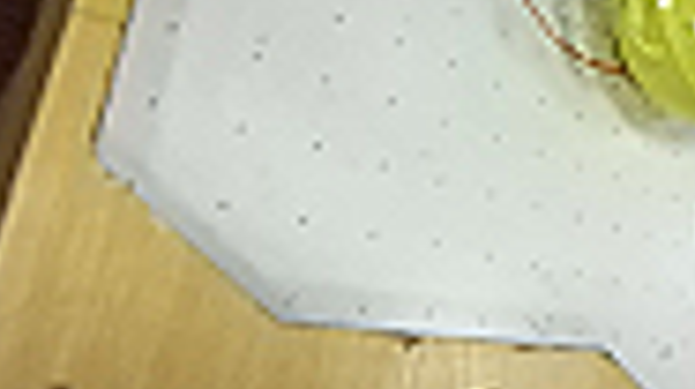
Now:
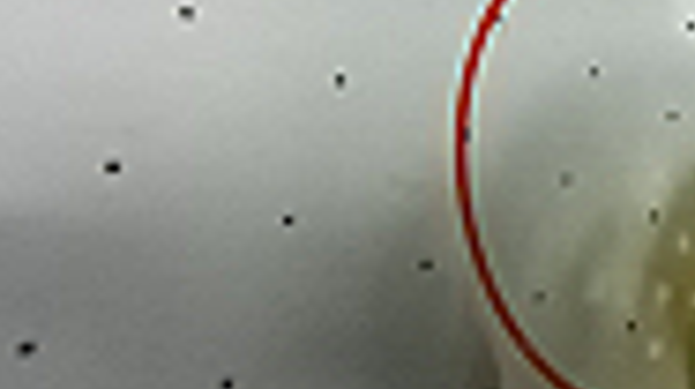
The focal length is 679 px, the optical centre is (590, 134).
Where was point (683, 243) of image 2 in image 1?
out of view
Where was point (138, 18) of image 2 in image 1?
out of view
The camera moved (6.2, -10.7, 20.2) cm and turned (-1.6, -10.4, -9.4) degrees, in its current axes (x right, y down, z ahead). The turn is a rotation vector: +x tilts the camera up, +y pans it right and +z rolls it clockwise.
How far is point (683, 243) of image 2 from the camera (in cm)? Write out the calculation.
In image 1: out of view, so can't triangulate
Depth by eye: about 16.7 cm
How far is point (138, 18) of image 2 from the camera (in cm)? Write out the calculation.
In image 1: out of view, so can't triangulate
Depth by eye: about 10.4 cm
